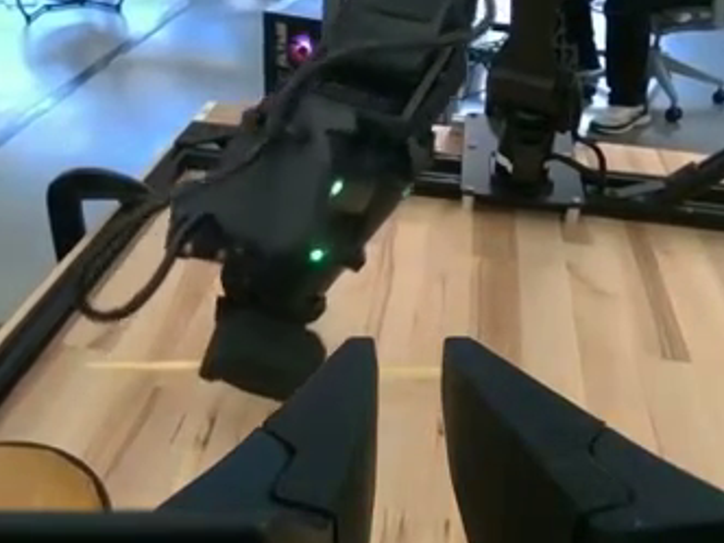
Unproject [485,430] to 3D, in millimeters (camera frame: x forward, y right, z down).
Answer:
(84, 14, 19)

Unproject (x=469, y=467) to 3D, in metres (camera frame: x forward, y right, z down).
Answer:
(0.091, 0.014, 0.025)

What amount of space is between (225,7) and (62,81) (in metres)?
1.353

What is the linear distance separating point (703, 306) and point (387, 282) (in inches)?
10.85

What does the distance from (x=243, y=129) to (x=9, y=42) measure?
146.19 inches

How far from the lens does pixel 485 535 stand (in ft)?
0.283

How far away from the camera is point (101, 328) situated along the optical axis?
0.551m

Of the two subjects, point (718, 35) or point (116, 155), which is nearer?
point (116, 155)

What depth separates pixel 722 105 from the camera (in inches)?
125.88

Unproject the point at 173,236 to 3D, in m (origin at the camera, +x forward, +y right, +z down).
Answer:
(0.402, -0.108, -0.020)

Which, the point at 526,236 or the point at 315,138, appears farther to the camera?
the point at 526,236

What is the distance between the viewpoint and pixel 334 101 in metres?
0.361

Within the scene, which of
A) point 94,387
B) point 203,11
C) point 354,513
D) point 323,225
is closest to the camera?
point 354,513

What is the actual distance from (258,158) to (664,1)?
2849 mm

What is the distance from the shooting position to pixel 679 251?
2.248 feet

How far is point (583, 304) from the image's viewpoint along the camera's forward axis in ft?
2.008

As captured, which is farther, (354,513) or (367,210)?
(367,210)

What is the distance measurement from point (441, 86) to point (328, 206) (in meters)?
0.095

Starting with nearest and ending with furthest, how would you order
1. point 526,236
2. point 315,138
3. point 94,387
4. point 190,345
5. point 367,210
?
point 315,138, point 367,210, point 94,387, point 190,345, point 526,236

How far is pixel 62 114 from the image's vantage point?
284.1cm

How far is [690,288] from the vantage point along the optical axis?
63.9 cm

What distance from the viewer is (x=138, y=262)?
2.050ft

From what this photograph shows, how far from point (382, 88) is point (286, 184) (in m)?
0.080
